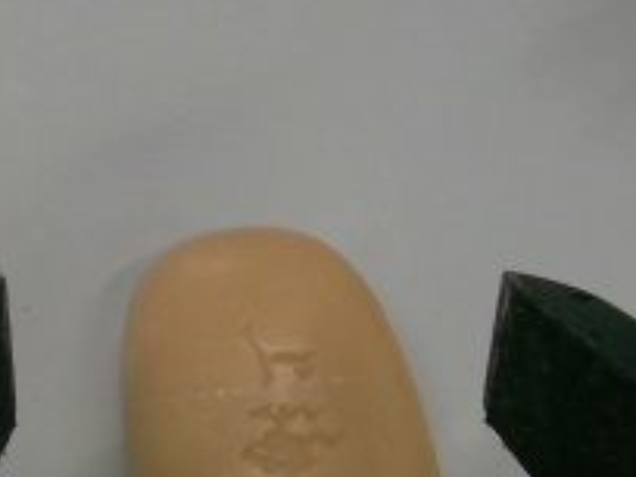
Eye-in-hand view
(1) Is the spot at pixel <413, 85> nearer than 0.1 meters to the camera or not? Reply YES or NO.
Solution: NO
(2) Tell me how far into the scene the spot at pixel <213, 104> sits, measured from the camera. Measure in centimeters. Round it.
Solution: ~20 centimeters
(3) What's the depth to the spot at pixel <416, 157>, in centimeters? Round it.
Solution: ~20 centimeters
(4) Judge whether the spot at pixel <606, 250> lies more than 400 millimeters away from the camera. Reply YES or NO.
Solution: NO
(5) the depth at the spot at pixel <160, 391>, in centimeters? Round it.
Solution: ~12 centimeters
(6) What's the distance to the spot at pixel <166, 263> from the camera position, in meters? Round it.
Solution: ~0.14 meters
